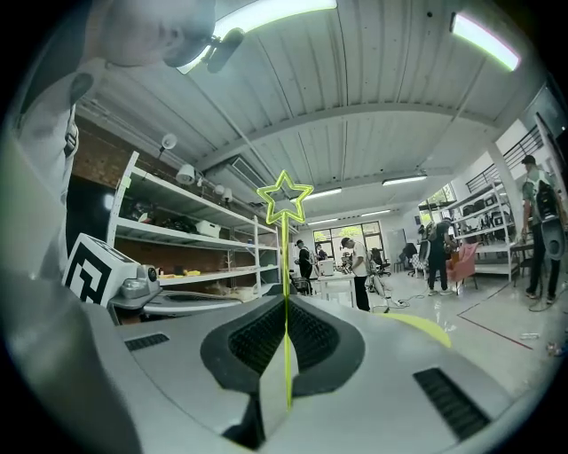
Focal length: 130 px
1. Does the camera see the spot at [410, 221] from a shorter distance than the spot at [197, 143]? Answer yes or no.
No
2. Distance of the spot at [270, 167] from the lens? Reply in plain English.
Depth: 2.57 m.
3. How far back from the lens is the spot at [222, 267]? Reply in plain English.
Roughly 2.33 m from the viewpoint.
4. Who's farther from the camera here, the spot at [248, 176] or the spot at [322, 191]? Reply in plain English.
The spot at [322, 191], it's more distant.
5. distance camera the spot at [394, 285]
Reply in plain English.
The spot at [394, 285] sits about 3.23 m away.
